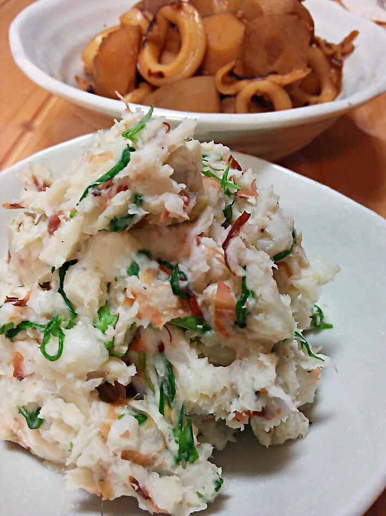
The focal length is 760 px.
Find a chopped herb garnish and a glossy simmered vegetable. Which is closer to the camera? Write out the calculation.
Chopped herb garnish: pixel (63, 293), depth: about 25.6 cm
Glossy simmered vegetable: pixel (187, 96), depth: about 36.7 cm
Compare the depths: 25.6 < 36.7
Closer: chopped herb garnish
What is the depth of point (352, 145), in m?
0.407
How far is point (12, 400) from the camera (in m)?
0.255
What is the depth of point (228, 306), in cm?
24.9
